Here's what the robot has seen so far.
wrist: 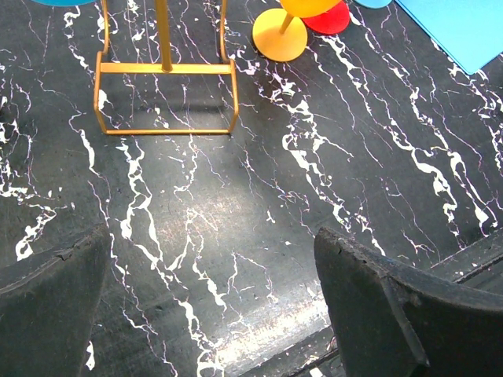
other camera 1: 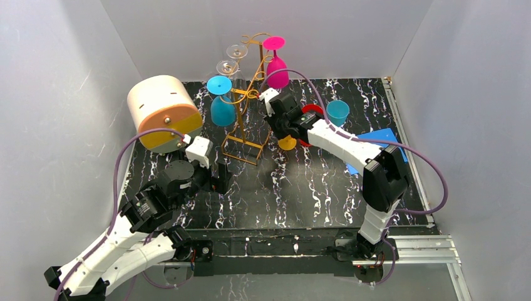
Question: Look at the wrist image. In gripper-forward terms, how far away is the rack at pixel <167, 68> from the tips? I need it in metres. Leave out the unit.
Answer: 0.258

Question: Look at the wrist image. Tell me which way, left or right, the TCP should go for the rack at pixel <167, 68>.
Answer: left

